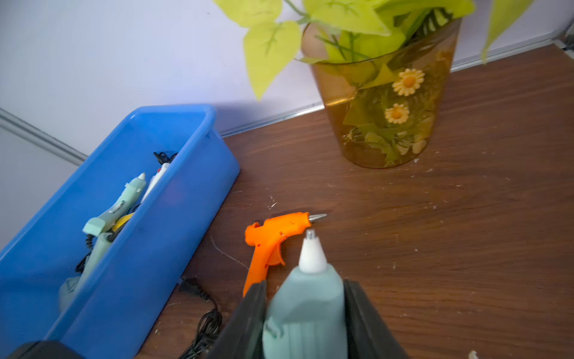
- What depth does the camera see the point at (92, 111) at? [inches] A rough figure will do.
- 19 in
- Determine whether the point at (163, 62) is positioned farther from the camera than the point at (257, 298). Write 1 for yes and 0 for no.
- 1
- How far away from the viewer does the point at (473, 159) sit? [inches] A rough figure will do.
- 10 in
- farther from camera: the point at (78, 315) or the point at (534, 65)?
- the point at (534, 65)
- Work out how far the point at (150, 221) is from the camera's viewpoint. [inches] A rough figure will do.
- 11 in
